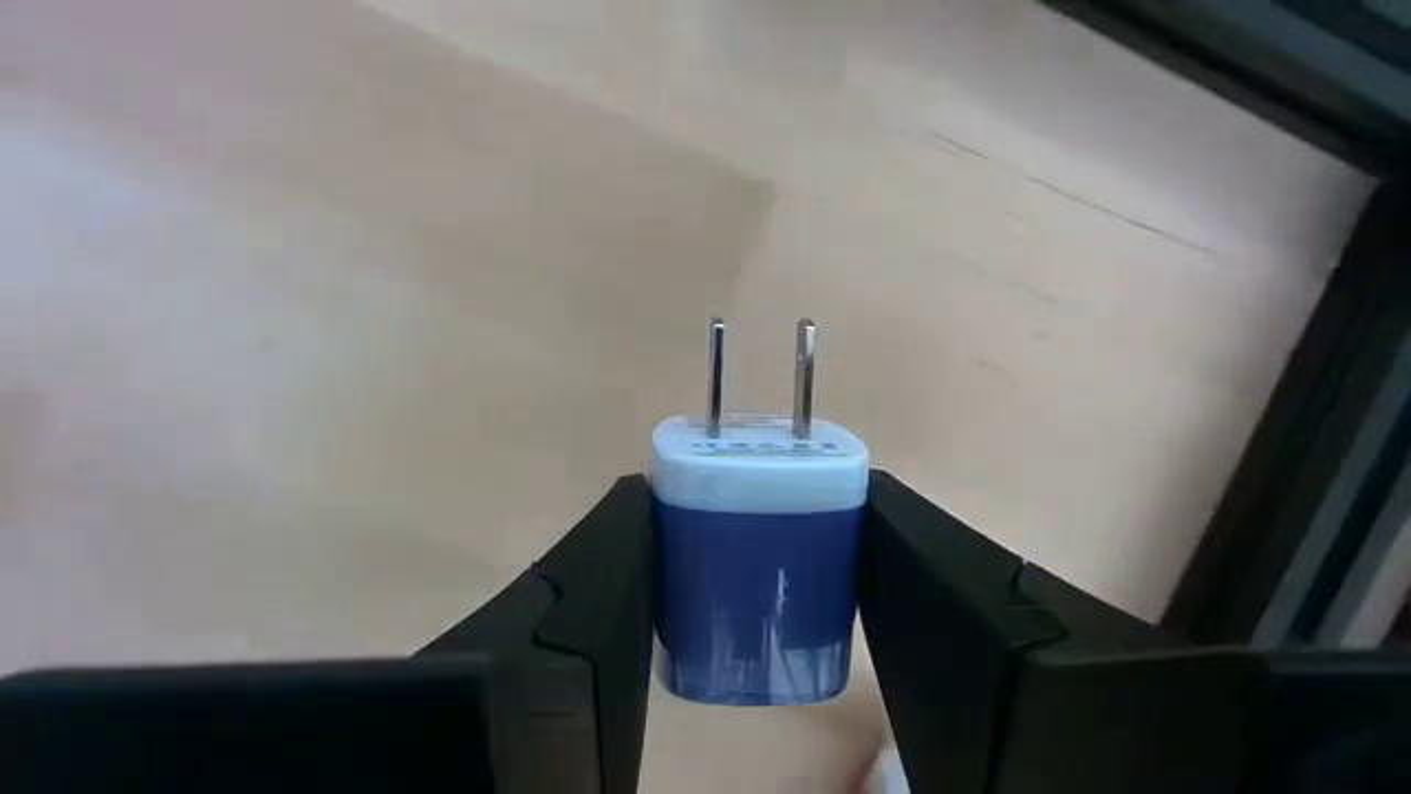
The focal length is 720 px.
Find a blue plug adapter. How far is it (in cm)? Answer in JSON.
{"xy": [755, 554], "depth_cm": 9.0}
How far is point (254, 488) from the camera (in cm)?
13.7
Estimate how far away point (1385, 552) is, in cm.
14.3
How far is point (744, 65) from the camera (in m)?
0.134
